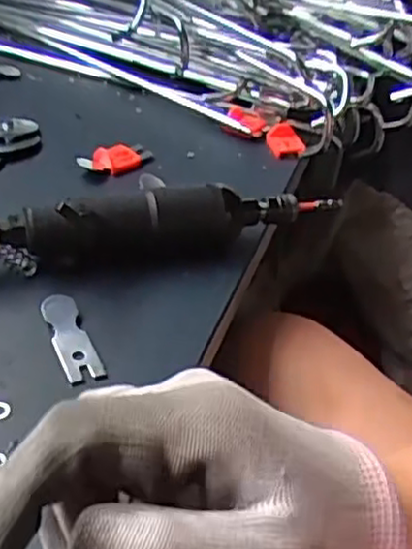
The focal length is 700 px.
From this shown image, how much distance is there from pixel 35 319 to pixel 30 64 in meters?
0.38

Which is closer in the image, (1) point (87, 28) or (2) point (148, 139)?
(2) point (148, 139)

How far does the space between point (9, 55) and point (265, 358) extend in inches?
16.37

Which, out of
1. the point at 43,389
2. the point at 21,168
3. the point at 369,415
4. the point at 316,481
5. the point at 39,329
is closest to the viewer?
the point at 316,481

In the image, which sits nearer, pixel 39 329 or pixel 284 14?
pixel 39 329

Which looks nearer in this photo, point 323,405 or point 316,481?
point 316,481

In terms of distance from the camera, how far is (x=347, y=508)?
198 mm

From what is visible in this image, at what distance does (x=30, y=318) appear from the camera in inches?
15.90

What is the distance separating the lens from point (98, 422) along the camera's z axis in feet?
0.57

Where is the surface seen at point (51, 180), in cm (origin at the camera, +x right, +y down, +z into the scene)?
(-11.8, -7.1, 54.2)

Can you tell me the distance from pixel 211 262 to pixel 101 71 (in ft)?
1.04

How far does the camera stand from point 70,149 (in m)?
0.58

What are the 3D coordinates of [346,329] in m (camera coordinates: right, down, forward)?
(0.152, 0.061, 0.772)

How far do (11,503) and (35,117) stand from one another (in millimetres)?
489

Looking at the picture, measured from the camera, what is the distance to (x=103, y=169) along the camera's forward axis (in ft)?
1.77

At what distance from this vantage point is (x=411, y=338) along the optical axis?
74.7 centimetres

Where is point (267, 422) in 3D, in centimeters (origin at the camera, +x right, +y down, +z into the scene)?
(1.7, 4.1, 19.2)

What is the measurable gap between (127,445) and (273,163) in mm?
431

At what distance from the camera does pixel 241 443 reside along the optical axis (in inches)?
7.21

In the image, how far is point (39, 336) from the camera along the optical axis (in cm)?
39.4

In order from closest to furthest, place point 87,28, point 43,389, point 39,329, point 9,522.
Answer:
1. point 9,522
2. point 43,389
3. point 39,329
4. point 87,28

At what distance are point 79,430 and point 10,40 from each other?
64.8 centimetres

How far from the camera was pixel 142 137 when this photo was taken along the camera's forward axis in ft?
1.95
